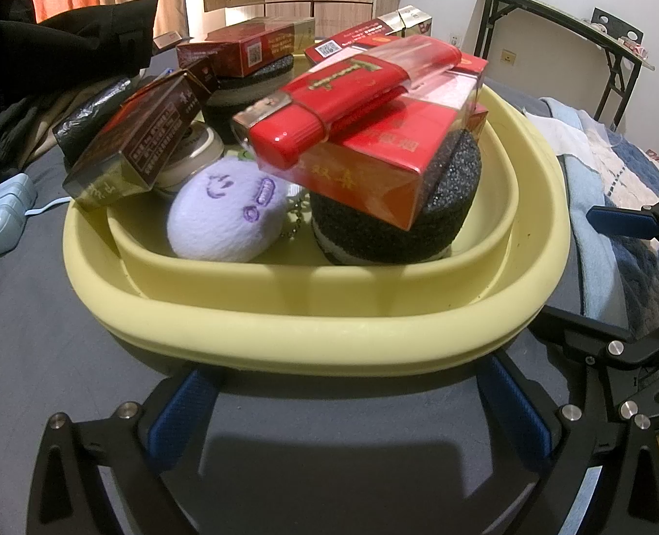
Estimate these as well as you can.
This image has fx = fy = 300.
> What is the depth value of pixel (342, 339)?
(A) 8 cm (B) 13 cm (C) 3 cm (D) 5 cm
(A) 8 cm
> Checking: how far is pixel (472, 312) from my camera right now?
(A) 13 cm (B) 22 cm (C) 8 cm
(C) 8 cm
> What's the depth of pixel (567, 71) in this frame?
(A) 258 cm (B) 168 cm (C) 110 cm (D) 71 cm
(C) 110 cm
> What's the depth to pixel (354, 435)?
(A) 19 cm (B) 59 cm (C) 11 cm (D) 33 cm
(C) 11 cm
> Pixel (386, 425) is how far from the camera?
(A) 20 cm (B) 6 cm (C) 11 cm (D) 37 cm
(C) 11 cm
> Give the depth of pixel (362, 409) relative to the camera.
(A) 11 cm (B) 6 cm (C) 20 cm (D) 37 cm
(A) 11 cm
